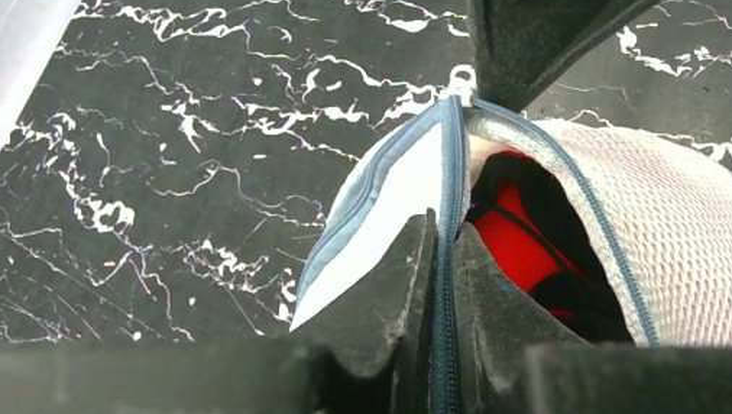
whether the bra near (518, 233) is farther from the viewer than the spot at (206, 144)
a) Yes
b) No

b)

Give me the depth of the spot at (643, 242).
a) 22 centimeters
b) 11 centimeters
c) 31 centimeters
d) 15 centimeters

d)

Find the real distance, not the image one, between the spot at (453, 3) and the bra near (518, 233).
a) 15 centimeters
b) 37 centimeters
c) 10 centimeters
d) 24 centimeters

d)

